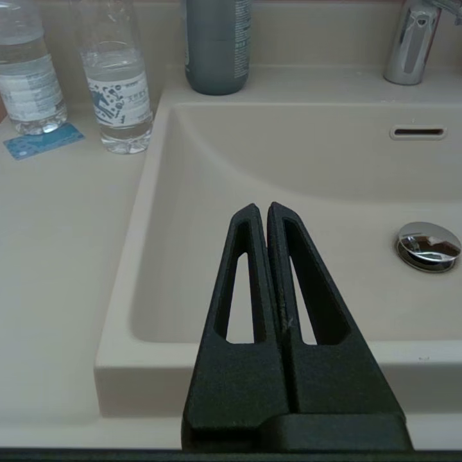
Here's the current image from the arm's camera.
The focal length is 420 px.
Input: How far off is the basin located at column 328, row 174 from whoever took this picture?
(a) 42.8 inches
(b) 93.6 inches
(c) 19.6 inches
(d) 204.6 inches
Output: c
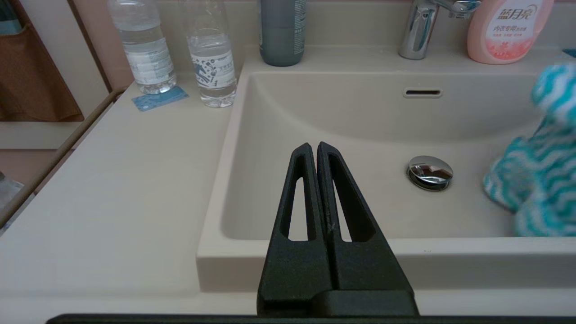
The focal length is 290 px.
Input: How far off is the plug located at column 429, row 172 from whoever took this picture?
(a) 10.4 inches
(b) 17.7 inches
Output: b
